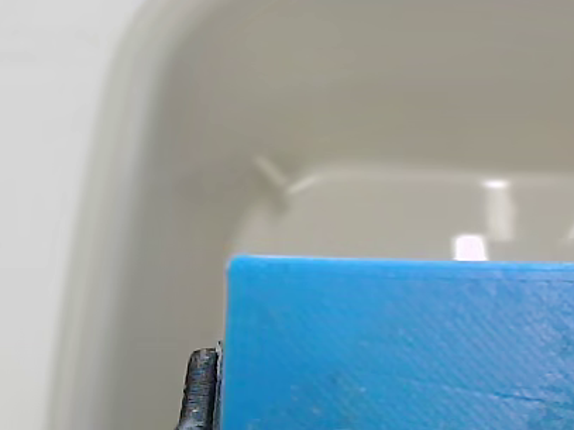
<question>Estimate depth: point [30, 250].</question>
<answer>11.5 inches.</answer>
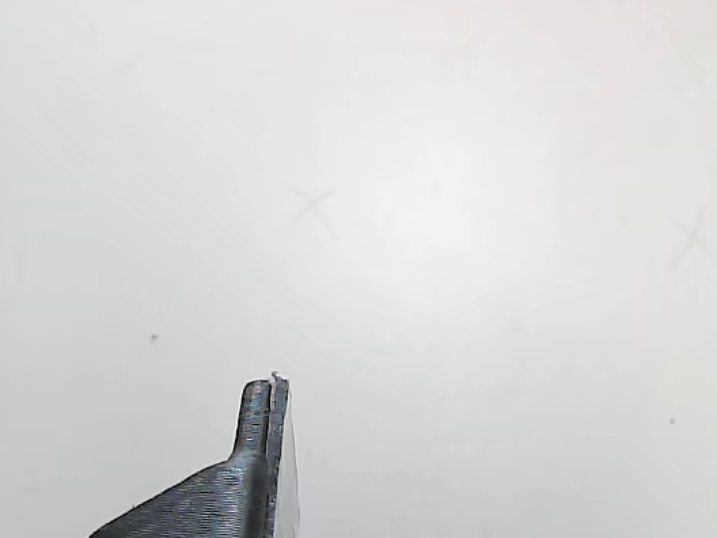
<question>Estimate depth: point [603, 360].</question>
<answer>9.2 inches.</answer>
